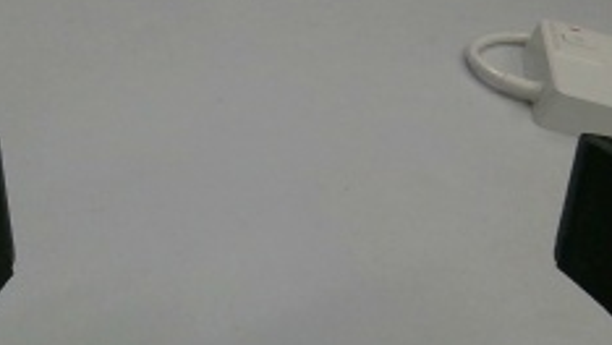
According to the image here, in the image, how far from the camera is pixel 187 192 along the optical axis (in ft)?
0.743

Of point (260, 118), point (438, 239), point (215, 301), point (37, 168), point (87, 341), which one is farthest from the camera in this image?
point (260, 118)

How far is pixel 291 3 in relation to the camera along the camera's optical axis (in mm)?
365

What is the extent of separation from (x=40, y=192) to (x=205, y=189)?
0.064m

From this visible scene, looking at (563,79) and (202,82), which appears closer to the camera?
(202,82)

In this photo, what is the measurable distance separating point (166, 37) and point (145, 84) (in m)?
0.046

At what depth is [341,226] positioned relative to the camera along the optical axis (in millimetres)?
234

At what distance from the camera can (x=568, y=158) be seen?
306 millimetres

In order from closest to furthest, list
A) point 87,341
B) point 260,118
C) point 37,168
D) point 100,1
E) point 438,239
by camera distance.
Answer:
point 87,341
point 37,168
point 438,239
point 260,118
point 100,1

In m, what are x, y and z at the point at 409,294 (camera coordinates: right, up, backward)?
(0.038, -0.045, -0.218)

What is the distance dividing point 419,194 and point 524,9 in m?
0.248

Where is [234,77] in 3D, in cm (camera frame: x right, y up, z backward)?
(-3.8, 5.0, -29.2)

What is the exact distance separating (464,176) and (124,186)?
0.512 ft

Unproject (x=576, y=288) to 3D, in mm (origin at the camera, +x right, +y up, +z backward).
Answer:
(107, -46, -240)

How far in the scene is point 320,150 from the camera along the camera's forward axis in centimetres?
26.5

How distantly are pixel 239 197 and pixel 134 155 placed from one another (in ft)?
0.159

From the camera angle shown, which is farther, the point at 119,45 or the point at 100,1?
the point at 100,1

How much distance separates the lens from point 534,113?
32.6cm

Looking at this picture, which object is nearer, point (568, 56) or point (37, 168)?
point (37, 168)

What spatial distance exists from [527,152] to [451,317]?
123 mm

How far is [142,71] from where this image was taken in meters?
0.277

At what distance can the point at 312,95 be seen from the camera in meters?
0.296

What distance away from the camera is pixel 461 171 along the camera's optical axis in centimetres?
27.9
